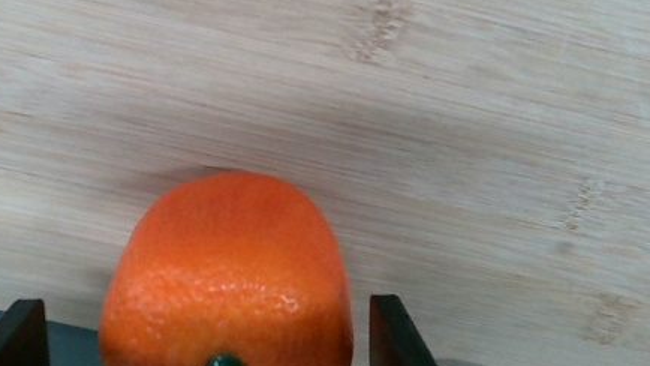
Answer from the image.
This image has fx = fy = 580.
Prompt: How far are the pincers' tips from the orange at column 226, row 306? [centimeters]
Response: 3.8 centimetres

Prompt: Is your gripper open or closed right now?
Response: Open, with its fingers apart

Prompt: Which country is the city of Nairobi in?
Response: Nairobi is in Kenya.

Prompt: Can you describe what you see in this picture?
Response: A shiny orange fruit with a bit of green at the bottom edge of the view sits on a pale wood-grain surface, with a dark gripper finger on either side of it.

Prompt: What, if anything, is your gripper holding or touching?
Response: An orange fruit sits between my gripper's fingers, though I can't tell whether they are touching it.

